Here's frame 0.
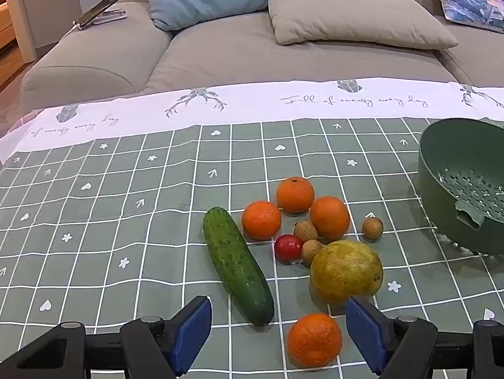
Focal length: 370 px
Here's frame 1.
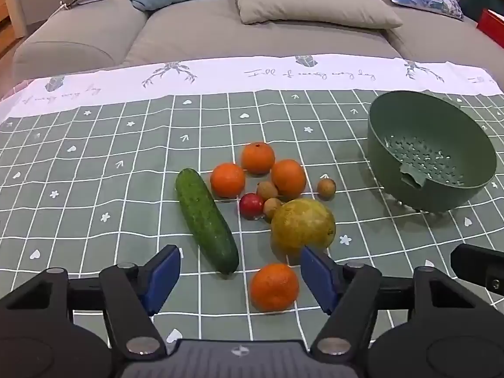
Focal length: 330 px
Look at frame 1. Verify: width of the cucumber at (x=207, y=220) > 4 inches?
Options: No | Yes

No

